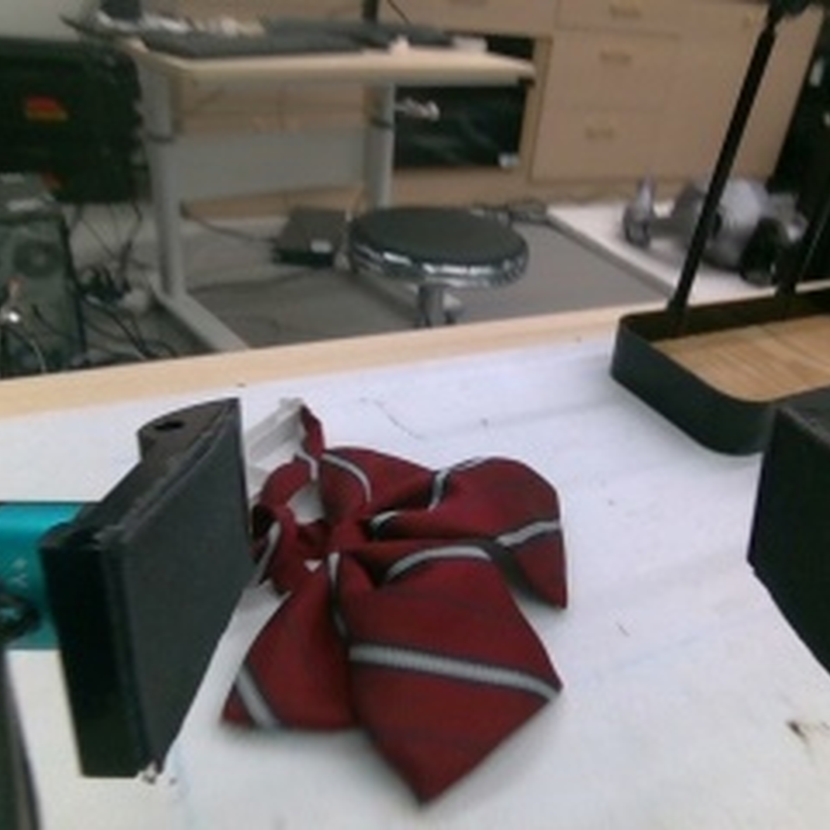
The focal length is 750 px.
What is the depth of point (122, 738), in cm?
7.0
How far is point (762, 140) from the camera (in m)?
3.398
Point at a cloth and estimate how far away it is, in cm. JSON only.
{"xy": [395, 648], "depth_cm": 21.0}
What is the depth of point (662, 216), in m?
2.614
